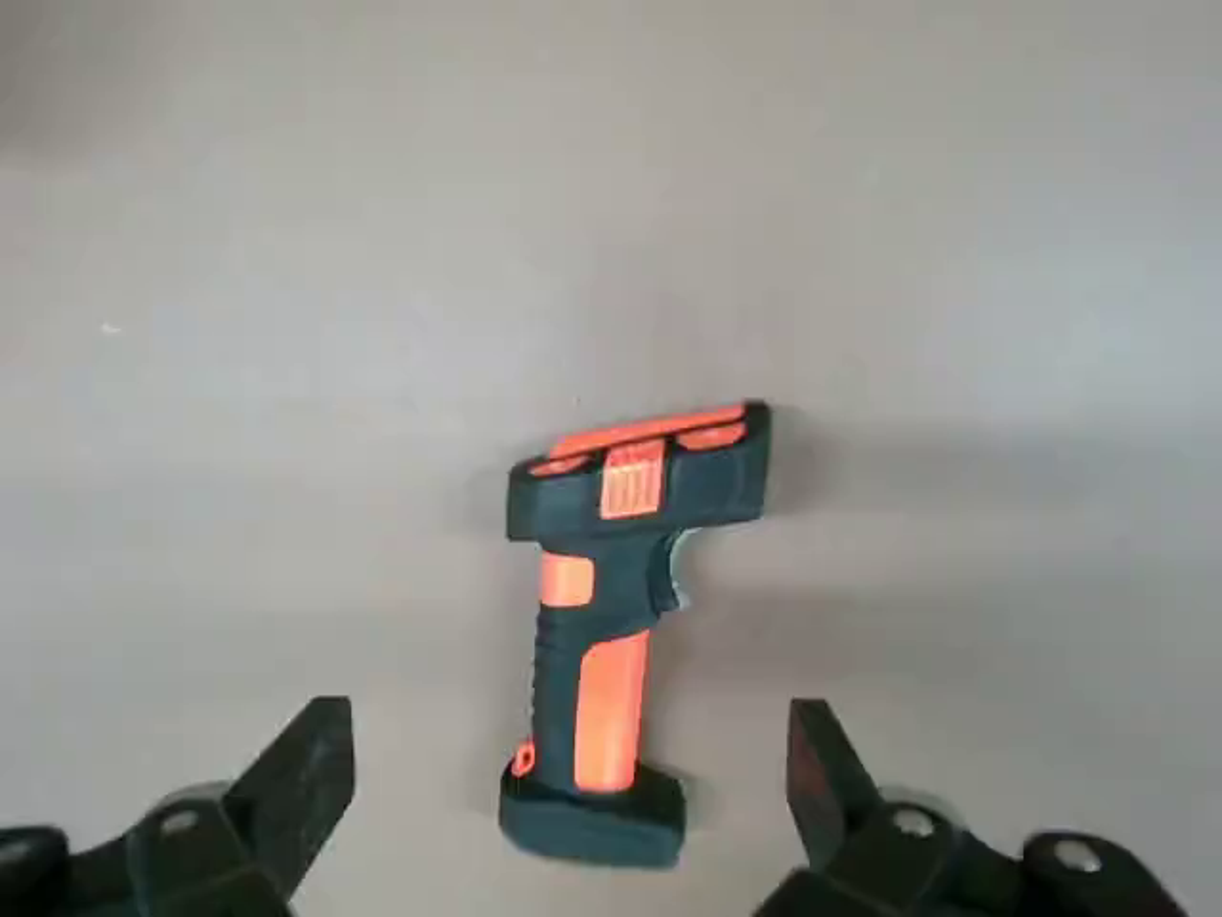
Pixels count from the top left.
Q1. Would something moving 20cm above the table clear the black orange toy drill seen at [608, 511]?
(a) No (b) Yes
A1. b

